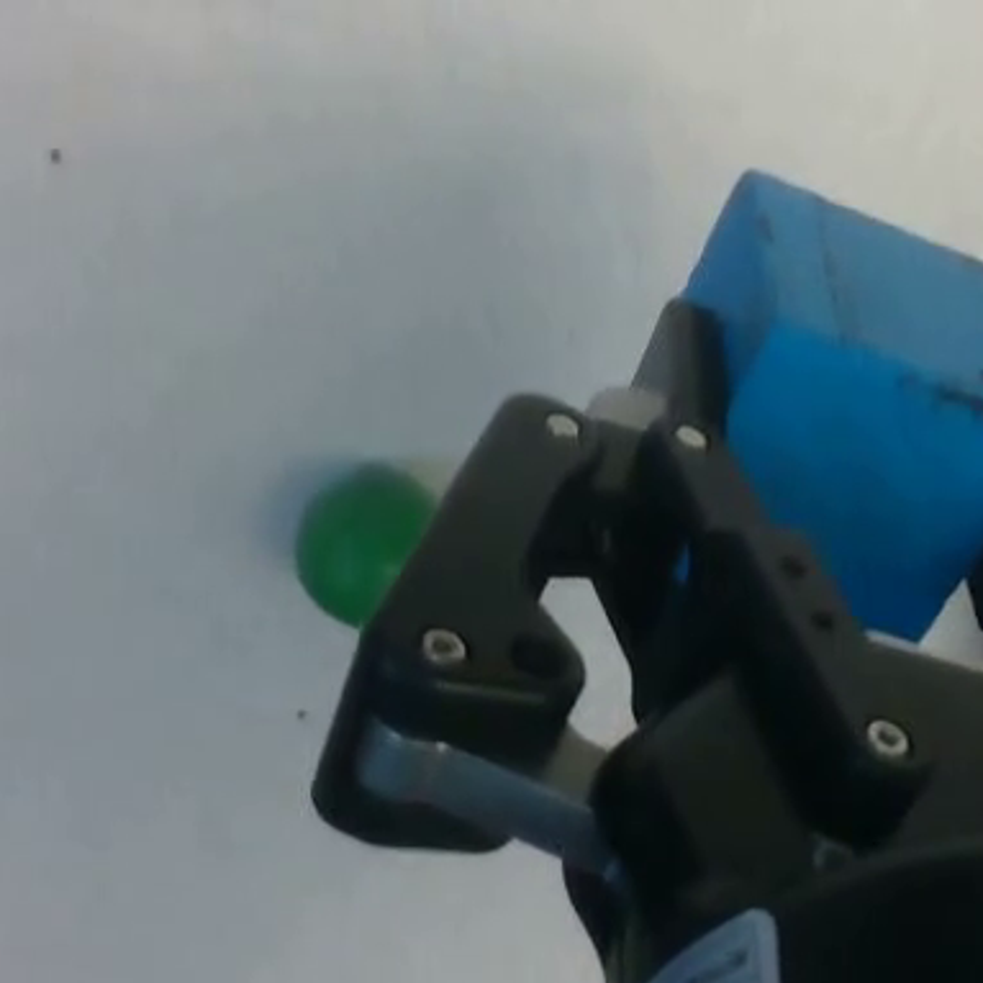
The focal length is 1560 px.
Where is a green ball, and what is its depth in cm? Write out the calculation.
Pixel: (365, 524)
Edges: (315, 599), (398, 469)
Apparent size = √((398 - 315)² + (599 - 469)²) = 154 px
Physical size ≈ 4.3 cm
Distance from the camera = focal length · physical size / apparent size = 1560 · 4.3 / 154 = 43.6 cm
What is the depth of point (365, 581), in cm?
40.9
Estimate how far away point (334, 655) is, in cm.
47.6
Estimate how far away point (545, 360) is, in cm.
41.6
